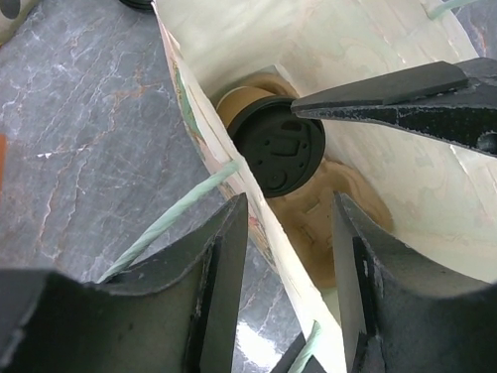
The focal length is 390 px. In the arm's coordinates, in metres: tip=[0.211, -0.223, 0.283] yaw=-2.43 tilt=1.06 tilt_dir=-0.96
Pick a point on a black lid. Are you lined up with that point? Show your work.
Black lid: pixel (282, 145)
Where the gripper would land if lowered vertically: (247, 213)
Error right in the image ≈ 0.018 m
Error up in the image ≈ 0.050 m
Image right, in the arm's axes = (cos(yaw), sin(yaw)) = (cos(-2.43), sin(-2.43)) = (-0.757, -0.653)
Image up, in the arm's axes = (-sin(yaw), cos(yaw)) = (0.653, -0.757)
Move = error right × image right + error up × image up = 0.018 × (-0.757, -0.653) + 0.050 × (0.653, -0.757) = (0.019, -0.050) m
Goal = tip + move = (0.211, -0.223) + (0.019, -0.050) = (0.230, -0.273) m
Distance to move = √(0.019² + (-0.050)²) = 0.053 m
Lined up (within 0.02 m)? 0.053 ≥ 0.02, so no
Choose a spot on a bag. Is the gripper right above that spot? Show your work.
Bag: pixel (312, 4)
Where the gripper would land if lowered vertically: (247, 213)
Error right in the image ≈ 0.029 m
Error up in the image ≈ 0.130 m
Image right, in the arm's axes = (cos(yaw), sin(yaw)) = (cos(-2.43), sin(-2.43)) = (-0.757, -0.653)
Image up, in the arm's axes = (-sin(yaw), cos(yaw)) = (0.653, -0.757)
Move = error right × image right + error up × image up = 0.029 × (-0.757, -0.653) + 0.130 × (0.653, -0.757) = (0.063, -0.117) m
Goal = tip + move = (0.211, -0.223) + (0.063, -0.117) = (0.274, -0.340) m
Distance to move = √(0.063² + (-0.117)²) = 0.133 m
Lined up (within 0.02 m)? 0.133 ≥ 0.02, so no
